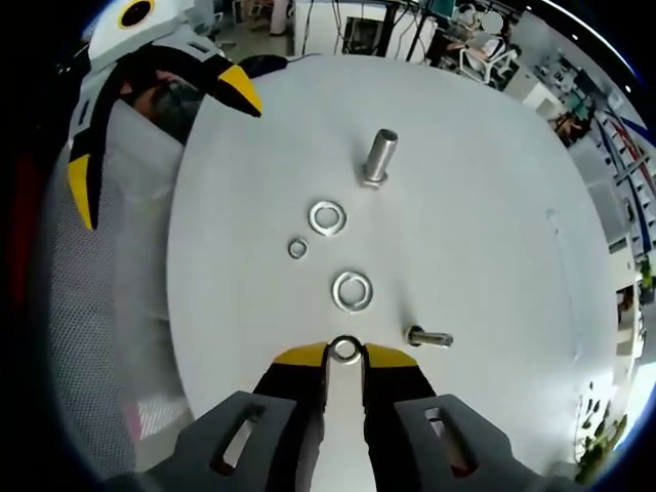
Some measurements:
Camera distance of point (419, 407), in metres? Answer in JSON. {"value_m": 0.053}
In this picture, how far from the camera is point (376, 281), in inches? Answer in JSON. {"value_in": 7.3}
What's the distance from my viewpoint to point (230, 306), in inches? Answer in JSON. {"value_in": 6.6}
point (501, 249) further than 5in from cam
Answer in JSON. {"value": true}
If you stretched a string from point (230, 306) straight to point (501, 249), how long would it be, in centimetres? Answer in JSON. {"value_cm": 30.0}
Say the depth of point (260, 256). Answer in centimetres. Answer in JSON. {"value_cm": 18.3}
